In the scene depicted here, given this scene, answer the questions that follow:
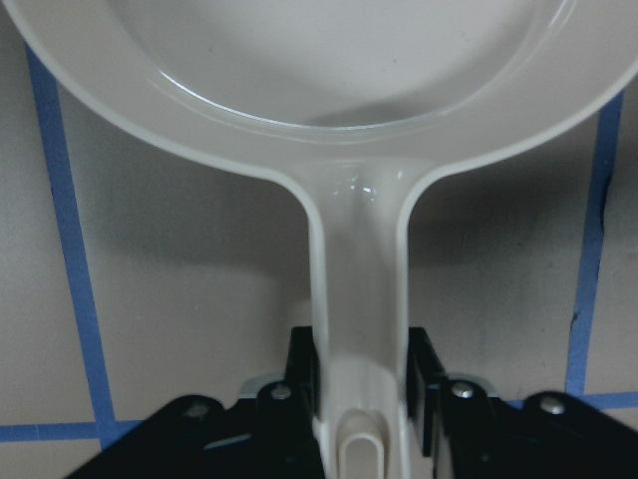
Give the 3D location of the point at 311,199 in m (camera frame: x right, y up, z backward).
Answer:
(-0.005, 0.013, -0.151)

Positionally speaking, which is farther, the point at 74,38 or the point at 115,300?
the point at 115,300

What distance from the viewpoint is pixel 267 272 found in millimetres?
216

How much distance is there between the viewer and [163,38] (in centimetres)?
18.8

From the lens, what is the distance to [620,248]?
0.220m

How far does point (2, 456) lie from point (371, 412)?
205 millimetres

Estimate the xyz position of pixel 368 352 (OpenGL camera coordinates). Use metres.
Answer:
(0.014, -0.038, -0.156)

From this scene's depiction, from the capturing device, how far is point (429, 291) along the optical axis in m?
0.222

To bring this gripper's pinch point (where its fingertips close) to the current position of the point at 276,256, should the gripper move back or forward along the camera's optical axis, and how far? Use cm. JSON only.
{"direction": "forward", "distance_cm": 5.5}

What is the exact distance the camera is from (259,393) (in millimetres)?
109

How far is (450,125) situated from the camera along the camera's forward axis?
19.9cm

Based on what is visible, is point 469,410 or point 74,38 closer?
point 469,410

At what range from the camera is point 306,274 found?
0.711 feet

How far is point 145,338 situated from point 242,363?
0.157 ft

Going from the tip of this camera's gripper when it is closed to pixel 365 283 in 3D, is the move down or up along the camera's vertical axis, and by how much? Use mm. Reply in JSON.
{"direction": "up", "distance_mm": 23}

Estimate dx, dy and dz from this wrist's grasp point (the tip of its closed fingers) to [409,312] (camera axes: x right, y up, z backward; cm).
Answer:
(2.8, 0.3, -6.5)

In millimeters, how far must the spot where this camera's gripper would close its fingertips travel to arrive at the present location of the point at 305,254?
67

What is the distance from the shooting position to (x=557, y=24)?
0.189 metres

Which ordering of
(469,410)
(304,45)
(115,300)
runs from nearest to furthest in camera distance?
(469,410), (304,45), (115,300)

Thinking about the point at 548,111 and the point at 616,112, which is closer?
the point at 548,111

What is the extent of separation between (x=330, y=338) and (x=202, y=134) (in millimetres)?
91

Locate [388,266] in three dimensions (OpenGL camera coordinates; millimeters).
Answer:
(20, -9, -153)

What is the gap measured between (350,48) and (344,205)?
7.7 cm

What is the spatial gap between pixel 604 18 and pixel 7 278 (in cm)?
26.8

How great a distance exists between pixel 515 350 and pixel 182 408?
0.598 ft

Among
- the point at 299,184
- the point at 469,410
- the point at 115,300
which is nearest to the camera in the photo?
the point at 469,410

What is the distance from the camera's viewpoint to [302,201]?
150mm
